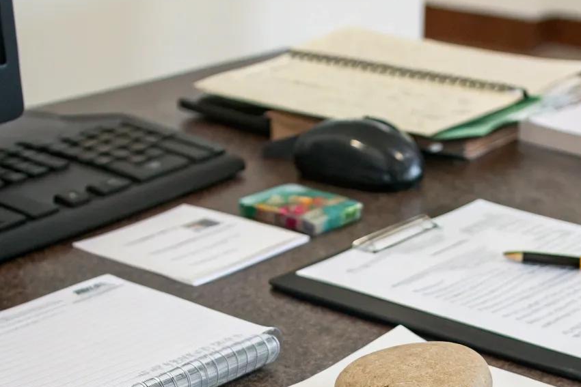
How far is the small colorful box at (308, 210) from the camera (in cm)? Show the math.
Opposite edges: (250, 195), (352, 223)
Physical size ≈ 8.8 cm
Size in the image = sqrt((352 - 250)^2 + (223 - 195)^2) = 106 px
Focal length ≈ 1150 px
Depth = focal length * physical size / size in the image = 1150 * 8.8 / 106 = 95.5 cm
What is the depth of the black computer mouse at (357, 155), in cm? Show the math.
Opposite edges: (292, 150), (423, 163)
Physical size ≈ 11.7 cm
Size in the image = sqrt((423 - 292)^2 + (163 - 150)^2) = 132 px
Depth = focal length * physical size / size in the image = 1150 * 11.7 / 132 = 101.9 cm
